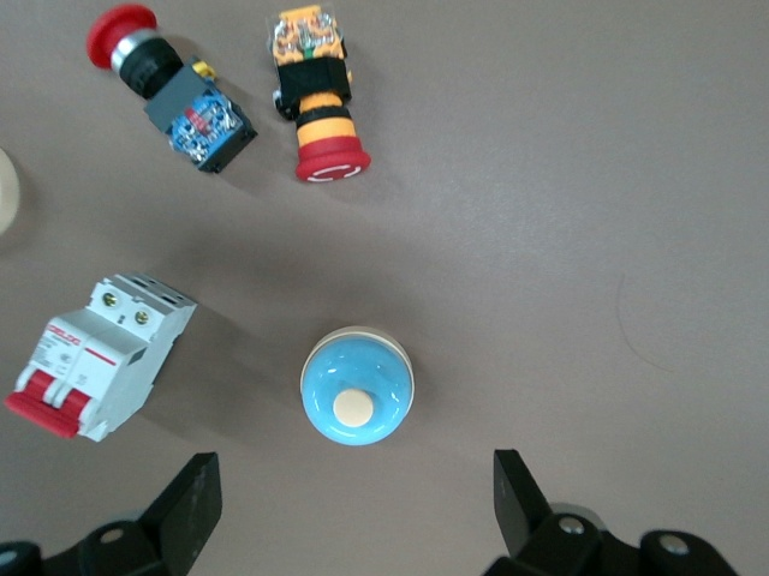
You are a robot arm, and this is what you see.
The forward distance from the fingertips along the tool axis to the white breaker is 4.4 centimeters.
Seen from the hand camera, aiming at the red button located at (x=126, y=18) calls for a shift up.
The fingertips would come level with the red button located at (x=126, y=18) after a forward move of 7.3 centimeters.
According to the wrist camera, the white breaker sits relative to the claw's center line at 2.6 centimeters up.
The side of the gripper that the white breaker is on is the left.
